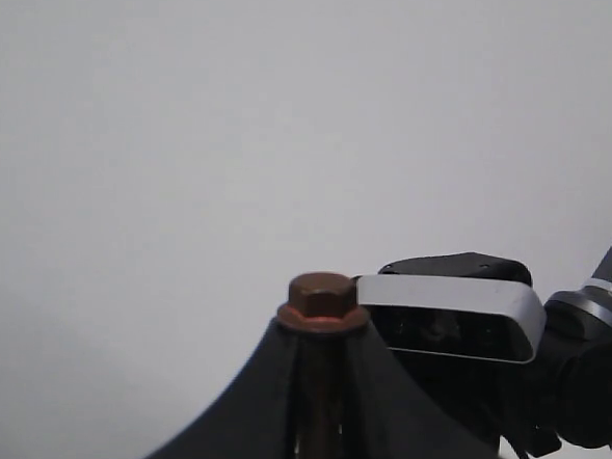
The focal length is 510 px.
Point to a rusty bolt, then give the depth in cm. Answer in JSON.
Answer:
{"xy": [326, 301], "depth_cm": 10.7}

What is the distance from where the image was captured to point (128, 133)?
0.64 m

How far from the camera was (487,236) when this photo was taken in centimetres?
63.0

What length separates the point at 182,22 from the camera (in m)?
0.59

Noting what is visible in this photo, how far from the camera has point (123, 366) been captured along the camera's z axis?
0.75 m

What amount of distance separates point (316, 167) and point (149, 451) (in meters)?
0.50

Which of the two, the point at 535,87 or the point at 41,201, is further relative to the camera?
the point at 41,201

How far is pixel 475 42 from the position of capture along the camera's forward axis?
0.56m

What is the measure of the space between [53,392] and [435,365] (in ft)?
2.40

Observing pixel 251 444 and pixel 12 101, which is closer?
pixel 251 444

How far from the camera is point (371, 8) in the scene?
559 millimetres

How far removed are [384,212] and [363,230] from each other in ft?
0.12

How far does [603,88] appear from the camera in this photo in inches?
21.95

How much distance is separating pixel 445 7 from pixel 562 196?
25.7 centimetres

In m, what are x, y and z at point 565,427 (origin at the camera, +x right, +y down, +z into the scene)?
(0.132, 0.101, 0.267)

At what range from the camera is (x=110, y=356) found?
74.9cm

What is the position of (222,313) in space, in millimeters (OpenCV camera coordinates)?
(-114, 114, 707)

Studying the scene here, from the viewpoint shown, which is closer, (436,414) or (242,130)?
(436,414)
